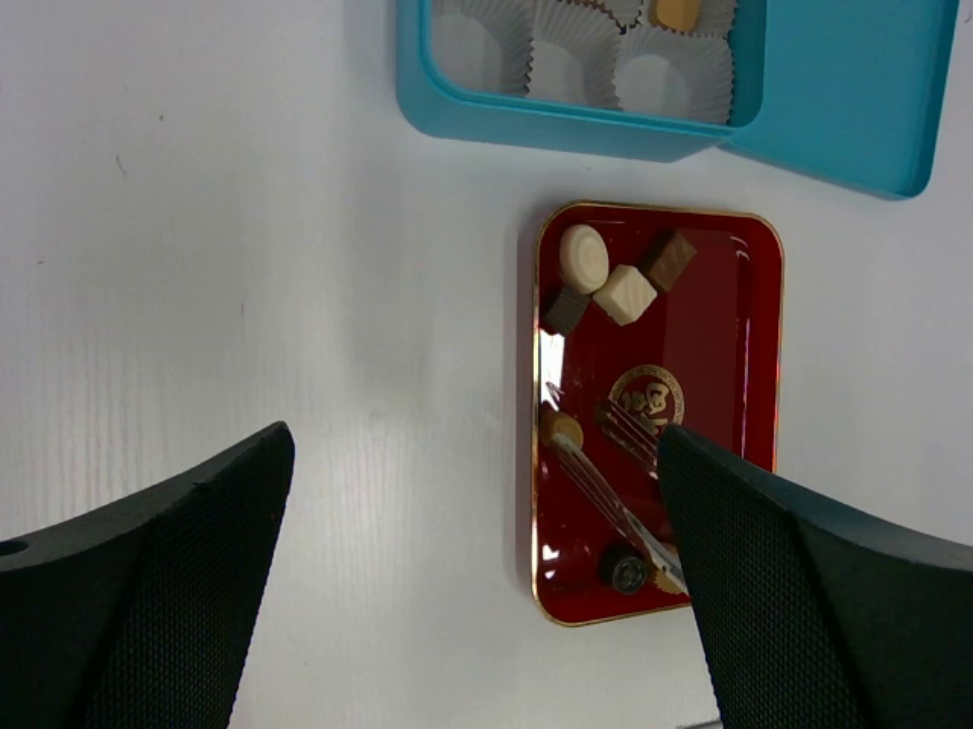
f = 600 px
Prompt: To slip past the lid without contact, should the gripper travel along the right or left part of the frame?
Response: left

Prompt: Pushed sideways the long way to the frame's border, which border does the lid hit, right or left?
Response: left

